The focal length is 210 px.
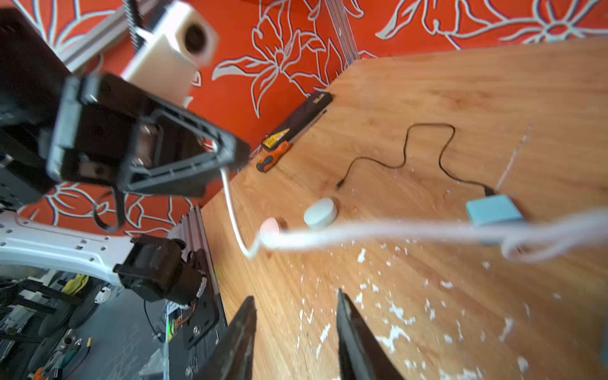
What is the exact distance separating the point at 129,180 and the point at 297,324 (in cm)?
26.3

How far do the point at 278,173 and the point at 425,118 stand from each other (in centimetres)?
34.9

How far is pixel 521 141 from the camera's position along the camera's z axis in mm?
294

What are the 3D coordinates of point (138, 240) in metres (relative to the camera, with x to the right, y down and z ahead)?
(-0.269, 0.087, 0.361)

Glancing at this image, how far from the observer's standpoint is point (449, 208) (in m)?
0.29

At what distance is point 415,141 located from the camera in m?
0.39

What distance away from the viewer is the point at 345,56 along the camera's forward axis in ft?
2.60

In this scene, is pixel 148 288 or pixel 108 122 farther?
pixel 148 288

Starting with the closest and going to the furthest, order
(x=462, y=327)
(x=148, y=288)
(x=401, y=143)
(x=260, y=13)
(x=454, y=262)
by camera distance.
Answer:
(x=462, y=327) < (x=454, y=262) < (x=148, y=288) < (x=401, y=143) < (x=260, y=13)

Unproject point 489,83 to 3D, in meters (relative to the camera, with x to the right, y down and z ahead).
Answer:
(0.352, -0.174, 0.388)

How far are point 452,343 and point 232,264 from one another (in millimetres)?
366

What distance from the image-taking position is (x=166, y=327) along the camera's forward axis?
417 millimetres

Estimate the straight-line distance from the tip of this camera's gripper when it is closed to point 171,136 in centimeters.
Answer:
14.0

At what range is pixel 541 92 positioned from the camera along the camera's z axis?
32.4cm

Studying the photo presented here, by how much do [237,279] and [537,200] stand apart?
447 mm

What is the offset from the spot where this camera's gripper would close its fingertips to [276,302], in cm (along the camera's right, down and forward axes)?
(-3.4, 12.1, 23.7)

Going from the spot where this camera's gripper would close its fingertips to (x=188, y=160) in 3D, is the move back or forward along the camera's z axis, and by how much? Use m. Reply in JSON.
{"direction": "forward", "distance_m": 0.045}

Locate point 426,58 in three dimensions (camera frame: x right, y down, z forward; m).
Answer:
(0.331, -0.302, 0.544)

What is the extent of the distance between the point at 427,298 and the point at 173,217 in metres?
0.70

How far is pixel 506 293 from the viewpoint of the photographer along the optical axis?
0.21 meters

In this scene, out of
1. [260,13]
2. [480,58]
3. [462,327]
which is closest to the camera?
[462,327]

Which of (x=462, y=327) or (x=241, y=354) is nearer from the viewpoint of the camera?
(x=241, y=354)

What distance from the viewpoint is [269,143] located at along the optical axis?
0.65 m

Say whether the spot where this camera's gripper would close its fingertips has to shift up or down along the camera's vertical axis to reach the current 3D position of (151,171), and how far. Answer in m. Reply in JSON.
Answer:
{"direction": "up", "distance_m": 0.059}

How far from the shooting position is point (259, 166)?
1.905 ft

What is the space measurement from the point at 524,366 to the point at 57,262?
56.4 cm

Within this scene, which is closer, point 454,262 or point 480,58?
point 454,262
